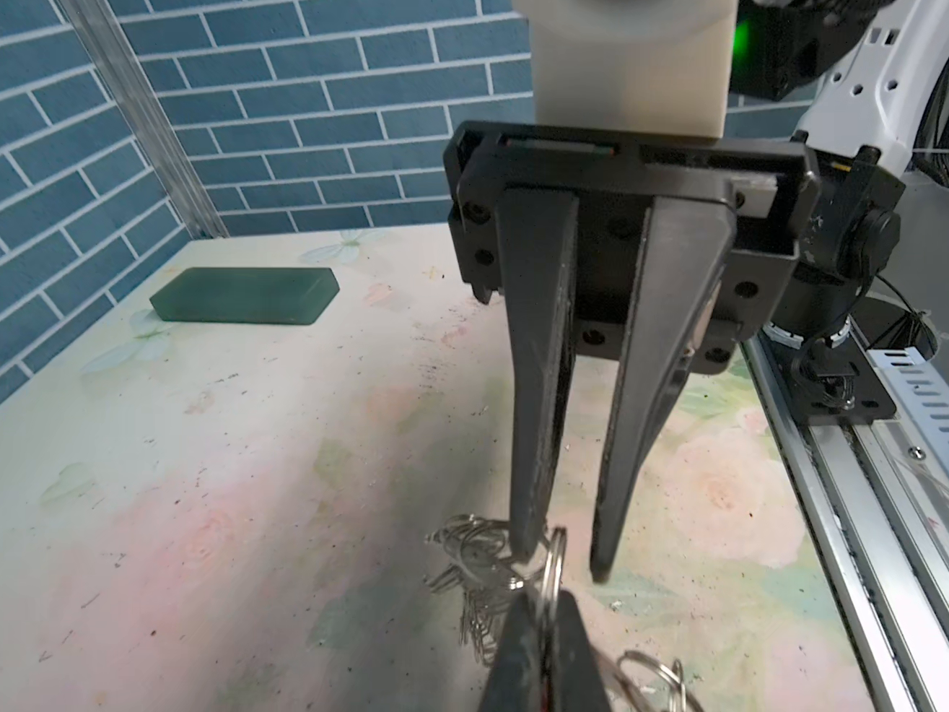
Counting pixel columns from the left edge, does the dark green block at (261, 296) come before the middle column? -> yes
Want the dark green block at (261, 296) closer to the image centre? Push it from which side, right or left? -> left
